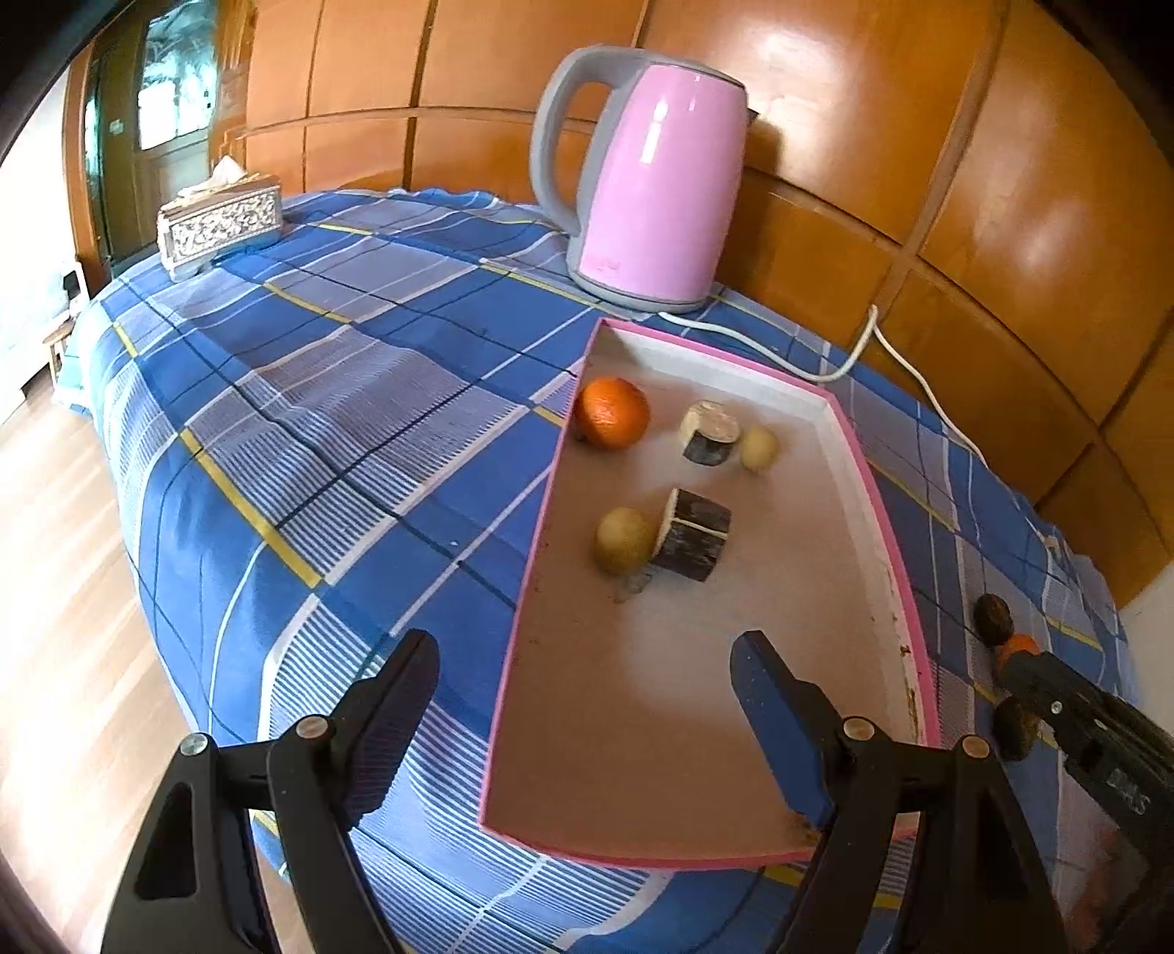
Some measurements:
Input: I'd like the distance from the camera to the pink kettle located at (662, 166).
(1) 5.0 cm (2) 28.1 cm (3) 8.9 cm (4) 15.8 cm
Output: 2
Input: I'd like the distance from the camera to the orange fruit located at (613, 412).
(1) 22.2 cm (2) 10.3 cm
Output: 1
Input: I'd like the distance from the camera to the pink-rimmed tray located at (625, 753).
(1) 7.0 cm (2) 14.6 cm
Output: 2
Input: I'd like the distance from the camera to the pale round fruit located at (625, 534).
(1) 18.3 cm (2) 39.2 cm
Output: 1
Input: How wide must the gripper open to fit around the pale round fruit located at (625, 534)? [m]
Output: 0.024 m
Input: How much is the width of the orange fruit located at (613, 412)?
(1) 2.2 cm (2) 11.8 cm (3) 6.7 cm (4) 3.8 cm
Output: 4
